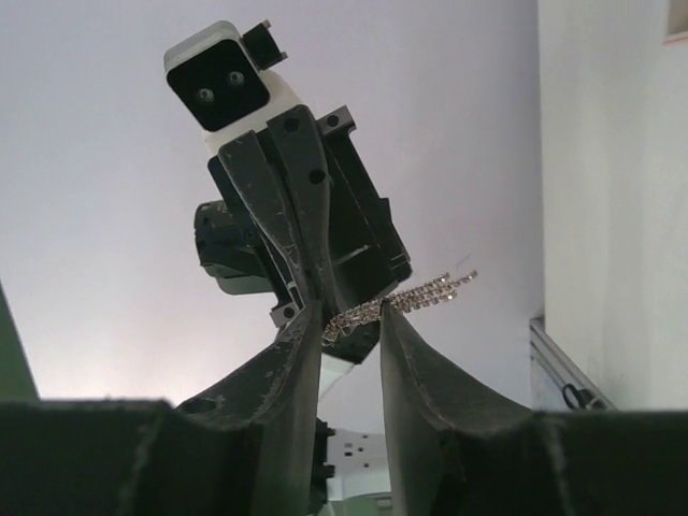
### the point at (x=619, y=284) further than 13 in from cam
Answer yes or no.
Yes.

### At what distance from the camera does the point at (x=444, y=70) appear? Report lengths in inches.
28.4 in.

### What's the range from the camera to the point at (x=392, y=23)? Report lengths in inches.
27.9 in.

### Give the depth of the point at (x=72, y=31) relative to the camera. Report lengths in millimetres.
727 mm.

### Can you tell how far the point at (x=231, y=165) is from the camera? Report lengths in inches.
8.9 in.

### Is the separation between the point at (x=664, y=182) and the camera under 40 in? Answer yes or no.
Yes.

